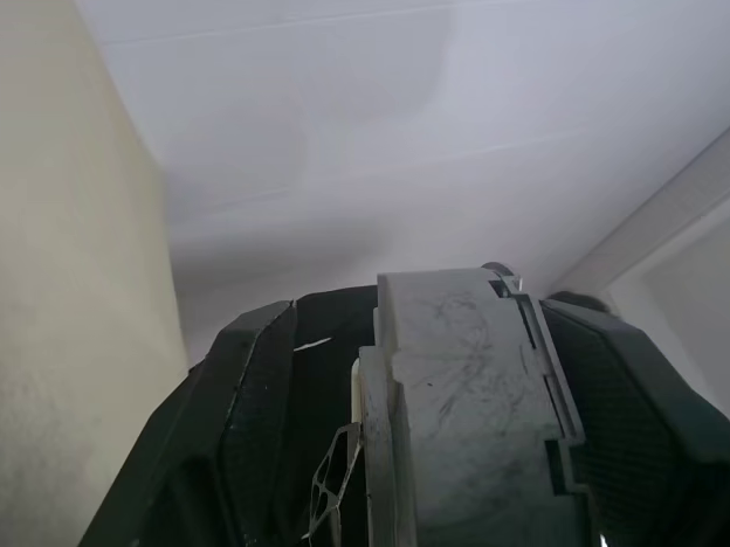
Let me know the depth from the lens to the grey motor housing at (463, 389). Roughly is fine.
3 inches.

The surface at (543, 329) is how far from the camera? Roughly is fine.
4 inches.

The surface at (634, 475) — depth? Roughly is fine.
3 inches.

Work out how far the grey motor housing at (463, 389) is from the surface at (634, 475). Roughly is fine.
1 inch.

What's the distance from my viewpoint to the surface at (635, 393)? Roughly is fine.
3 inches.

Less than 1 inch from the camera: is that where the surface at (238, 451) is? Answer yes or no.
No.

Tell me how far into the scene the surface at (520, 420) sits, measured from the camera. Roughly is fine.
3 inches.

